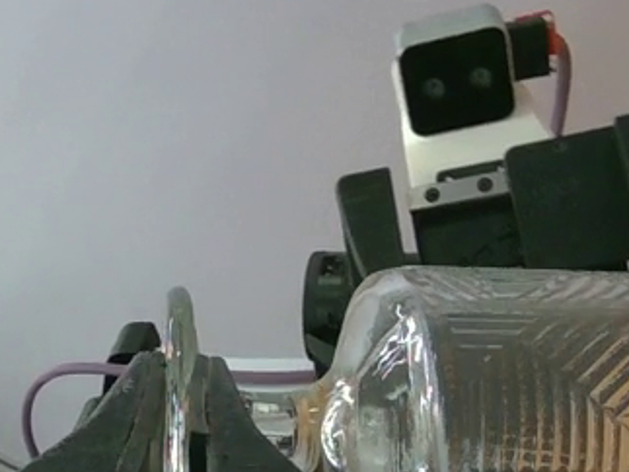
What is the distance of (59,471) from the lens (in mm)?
88

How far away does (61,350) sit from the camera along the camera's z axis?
2.899ft

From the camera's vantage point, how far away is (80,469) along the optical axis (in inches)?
3.48

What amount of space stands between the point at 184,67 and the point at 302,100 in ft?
0.384

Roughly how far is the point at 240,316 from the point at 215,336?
35 millimetres

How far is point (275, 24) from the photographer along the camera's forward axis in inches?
30.73

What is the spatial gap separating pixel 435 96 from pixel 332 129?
0.479 metres

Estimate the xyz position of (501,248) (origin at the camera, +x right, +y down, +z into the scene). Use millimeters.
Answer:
(71, 5, 334)

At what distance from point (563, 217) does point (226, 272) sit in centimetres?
57.8

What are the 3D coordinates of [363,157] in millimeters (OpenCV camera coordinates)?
(44, -76, 827)

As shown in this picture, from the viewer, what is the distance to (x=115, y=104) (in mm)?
798

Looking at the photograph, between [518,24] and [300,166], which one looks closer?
[518,24]

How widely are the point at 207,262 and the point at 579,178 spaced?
22.88 inches

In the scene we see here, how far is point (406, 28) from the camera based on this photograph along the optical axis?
0.340m

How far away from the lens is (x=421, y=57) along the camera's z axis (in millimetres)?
331

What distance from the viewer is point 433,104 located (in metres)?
0.341

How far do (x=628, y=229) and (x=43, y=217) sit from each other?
0.652 metres

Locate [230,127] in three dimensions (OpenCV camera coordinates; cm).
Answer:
(-8.3, -10.4, 81.1)

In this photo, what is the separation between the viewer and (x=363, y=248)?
0.307 metres
